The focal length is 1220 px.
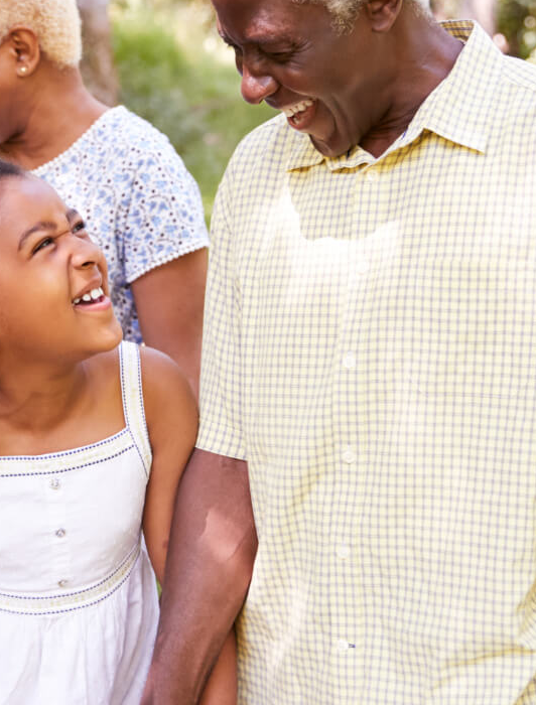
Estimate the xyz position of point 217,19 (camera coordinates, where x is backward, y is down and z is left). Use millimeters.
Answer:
(-1927, -533, 81)

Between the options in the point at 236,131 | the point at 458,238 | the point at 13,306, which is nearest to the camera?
the point at 458,238

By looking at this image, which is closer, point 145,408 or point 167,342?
point 145,408

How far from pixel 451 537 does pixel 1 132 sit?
1490 mm

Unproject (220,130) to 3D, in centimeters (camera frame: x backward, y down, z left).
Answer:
(-1381, -254, 55)

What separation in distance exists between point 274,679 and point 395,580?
1.02 ft

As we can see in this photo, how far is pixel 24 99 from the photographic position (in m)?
2.71

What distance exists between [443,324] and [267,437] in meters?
0.35

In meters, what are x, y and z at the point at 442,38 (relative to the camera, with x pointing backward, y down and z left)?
(-1.94, -0.50, -0.28)

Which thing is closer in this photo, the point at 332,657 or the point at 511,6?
the point at 332,657

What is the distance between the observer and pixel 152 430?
2235 millimetres

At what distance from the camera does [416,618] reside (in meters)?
1.81

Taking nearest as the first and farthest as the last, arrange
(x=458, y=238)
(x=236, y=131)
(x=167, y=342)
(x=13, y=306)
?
(x=458, y=238), (x=13, y=306), (x=167, y=342), (x=236, y=131)

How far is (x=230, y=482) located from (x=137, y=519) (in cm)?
26

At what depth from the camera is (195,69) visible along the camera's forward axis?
15187mm

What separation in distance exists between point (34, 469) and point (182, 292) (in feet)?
2.13

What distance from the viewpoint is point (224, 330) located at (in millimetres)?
2074

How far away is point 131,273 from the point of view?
104 inches

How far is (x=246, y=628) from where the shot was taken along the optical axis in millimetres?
2043

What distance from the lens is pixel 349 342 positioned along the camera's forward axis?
6.07 ft

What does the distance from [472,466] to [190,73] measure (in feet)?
45.3

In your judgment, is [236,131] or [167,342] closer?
[167,342]

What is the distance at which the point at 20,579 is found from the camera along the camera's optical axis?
216cm
